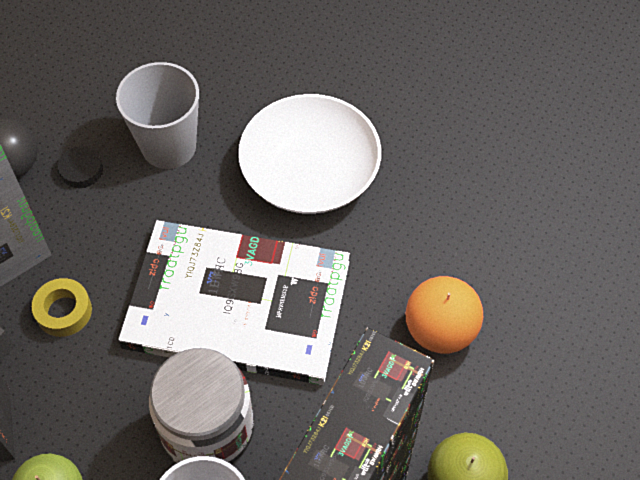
<question>Seen from the camera, which is farther off, the jar located at (201,406) or the book located at (237,300)?</question>
<answer>the book</answer>
<question>For this image, determine the depth of the bowl located at (309,153). (in mm)</question>
<answer>around 1126 millimetres</answer>
<question>Checking: how far is the spot at (182,373) from my camera right now in mm?</question>
<answer>around 900 millimetres</answer>
<question>Checking: how far is the cap located at (80,167) from my camera right now in mm?</question>
<answer>around 1107 millimetres</answer>
